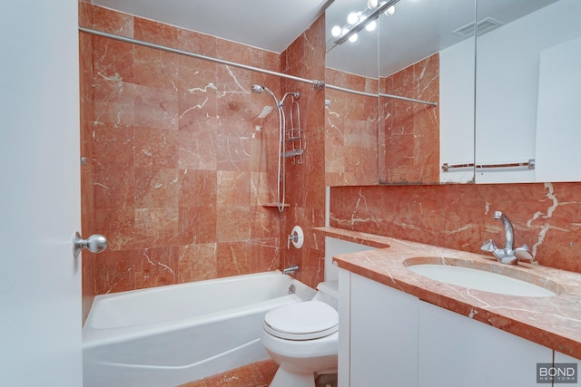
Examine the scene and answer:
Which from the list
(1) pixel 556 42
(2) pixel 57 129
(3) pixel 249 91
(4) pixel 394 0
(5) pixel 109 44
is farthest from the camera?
(3) pixel 249 91

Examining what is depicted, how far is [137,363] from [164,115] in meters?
1.71

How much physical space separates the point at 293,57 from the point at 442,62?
1.49 meters

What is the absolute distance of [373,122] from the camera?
163 centimetres

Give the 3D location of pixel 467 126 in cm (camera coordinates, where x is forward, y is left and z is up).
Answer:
(113, -76, 29)

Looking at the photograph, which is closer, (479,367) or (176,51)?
(479,367)

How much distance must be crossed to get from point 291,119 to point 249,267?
1.43 m

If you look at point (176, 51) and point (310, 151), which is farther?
point (310, 151)

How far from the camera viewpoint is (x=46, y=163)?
0.47 meters

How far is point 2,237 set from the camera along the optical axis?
12.3 inches

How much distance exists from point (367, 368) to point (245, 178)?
1850 millimetres

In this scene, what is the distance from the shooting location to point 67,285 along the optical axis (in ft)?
1.96

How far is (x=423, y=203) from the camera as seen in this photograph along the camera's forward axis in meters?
1.30

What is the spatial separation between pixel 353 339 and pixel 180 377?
3.89ft

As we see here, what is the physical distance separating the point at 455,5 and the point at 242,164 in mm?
1817

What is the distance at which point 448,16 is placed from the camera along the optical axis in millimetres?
1209

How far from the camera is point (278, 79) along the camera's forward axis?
2.59 m

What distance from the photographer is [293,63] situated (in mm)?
2402

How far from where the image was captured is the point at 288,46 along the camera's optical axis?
246 centimetres

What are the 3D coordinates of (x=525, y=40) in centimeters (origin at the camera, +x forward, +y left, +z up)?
(95, -85, 55)

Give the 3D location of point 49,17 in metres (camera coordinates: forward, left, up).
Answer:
(0.49, 0.45, 0.33)

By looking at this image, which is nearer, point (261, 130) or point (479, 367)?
point (479, 367)

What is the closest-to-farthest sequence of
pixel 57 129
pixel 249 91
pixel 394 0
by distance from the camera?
pixel 57 129, pixel 394 0, pixel 249 91
